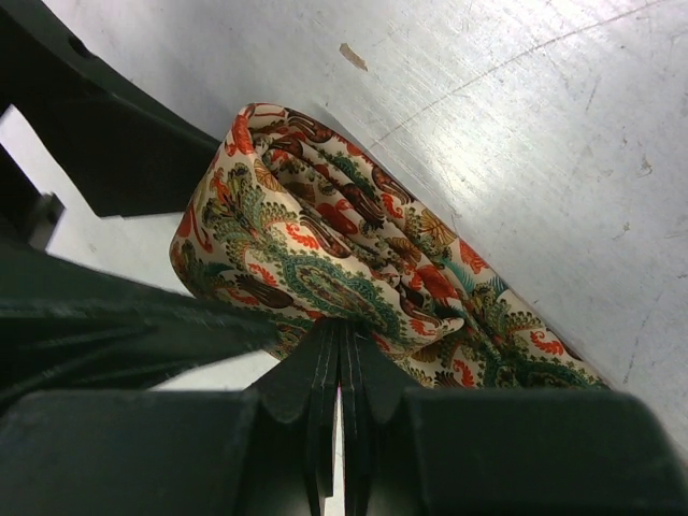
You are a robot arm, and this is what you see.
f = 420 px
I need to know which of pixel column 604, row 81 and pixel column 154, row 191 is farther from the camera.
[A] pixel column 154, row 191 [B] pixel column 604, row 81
[A]
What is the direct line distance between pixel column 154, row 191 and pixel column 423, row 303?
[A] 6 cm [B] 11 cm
[B]
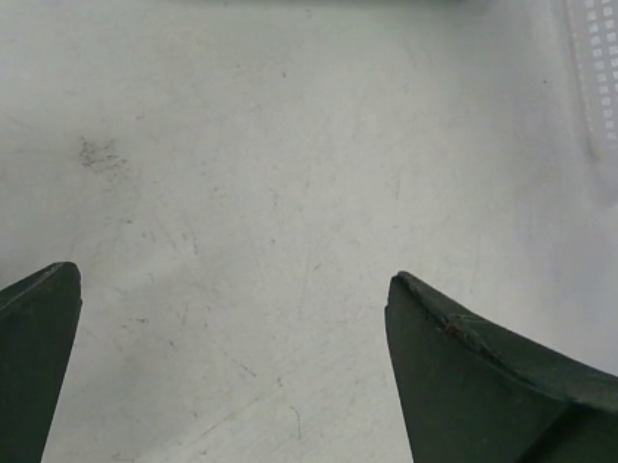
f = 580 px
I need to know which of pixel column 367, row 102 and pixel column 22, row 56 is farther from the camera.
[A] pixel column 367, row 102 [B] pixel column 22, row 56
[A]
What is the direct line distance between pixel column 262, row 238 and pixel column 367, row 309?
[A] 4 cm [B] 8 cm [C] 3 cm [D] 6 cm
[B]
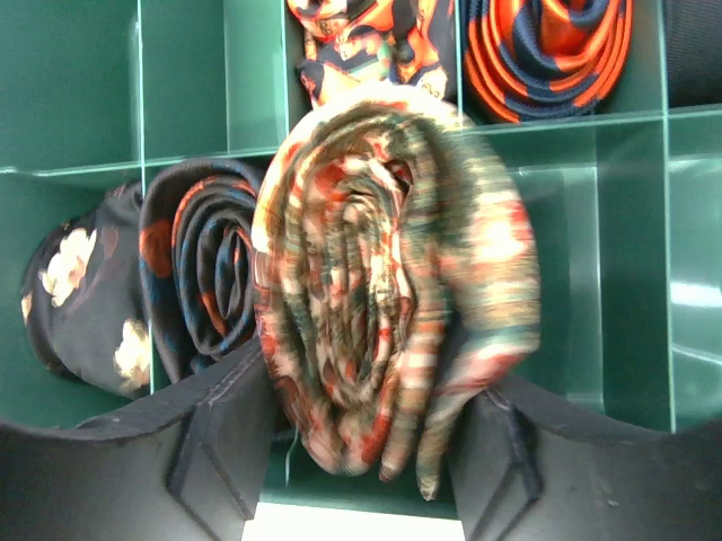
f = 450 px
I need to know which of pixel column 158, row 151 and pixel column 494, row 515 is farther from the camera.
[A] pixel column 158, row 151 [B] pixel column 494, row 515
[A]
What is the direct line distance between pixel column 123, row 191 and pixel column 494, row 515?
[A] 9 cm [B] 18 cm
[B]
